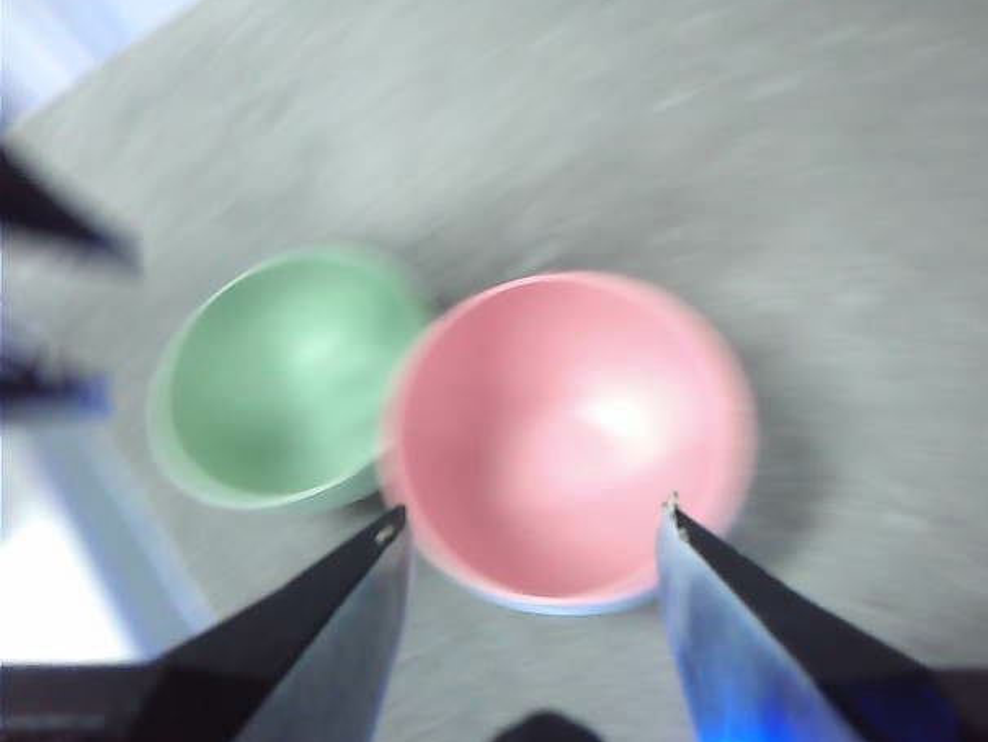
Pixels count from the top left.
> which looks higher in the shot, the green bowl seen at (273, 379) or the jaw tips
the green bowl seen at (273, 379)
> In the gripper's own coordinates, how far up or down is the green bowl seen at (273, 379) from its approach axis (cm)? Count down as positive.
8.7
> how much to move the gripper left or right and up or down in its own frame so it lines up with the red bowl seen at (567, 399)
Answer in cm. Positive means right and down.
1.8, 8.1
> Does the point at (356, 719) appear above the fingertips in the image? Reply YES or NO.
NO
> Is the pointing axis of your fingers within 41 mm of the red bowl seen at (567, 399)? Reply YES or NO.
NO
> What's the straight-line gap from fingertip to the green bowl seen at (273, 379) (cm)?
34.8
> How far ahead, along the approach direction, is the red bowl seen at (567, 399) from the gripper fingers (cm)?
25.3
